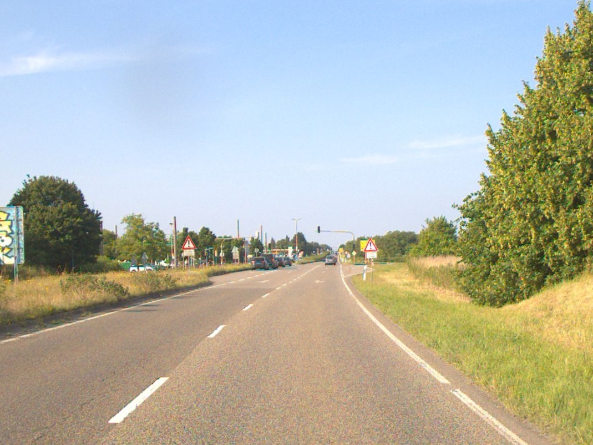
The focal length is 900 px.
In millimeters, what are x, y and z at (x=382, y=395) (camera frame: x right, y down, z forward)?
(960, 1848, 9949)

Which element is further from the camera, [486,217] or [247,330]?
[486,217]

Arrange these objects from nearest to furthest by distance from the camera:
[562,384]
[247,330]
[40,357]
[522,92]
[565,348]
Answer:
[562,384], [565,348], [40,357], [247,330], [522,92]

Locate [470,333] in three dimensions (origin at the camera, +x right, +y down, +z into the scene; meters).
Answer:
(2.98, 1.81, 15.26)

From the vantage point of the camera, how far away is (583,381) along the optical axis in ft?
29.5

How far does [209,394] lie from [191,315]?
13.1 m

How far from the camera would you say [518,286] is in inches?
1021

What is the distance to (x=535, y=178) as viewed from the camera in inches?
998

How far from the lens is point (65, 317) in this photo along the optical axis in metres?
21.7

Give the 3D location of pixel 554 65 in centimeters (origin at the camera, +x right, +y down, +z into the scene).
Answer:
(773, -447, 2690)

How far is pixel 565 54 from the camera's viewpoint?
27779 millimetres

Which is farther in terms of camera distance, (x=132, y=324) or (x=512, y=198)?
(x=512, y=198)

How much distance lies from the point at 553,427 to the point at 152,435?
360 cm

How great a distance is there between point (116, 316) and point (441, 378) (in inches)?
515

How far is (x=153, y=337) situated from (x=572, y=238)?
41.3ft

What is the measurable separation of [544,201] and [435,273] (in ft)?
84.9

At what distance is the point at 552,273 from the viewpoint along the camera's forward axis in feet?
83.3

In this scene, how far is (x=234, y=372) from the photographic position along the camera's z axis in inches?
464

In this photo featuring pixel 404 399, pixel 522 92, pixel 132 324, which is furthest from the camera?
pixel 522 92

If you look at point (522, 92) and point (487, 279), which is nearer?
point (487, 279)

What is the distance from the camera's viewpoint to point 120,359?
43.2 feet

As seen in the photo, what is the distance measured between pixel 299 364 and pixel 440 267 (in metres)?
38.1

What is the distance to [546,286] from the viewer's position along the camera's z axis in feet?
81.7
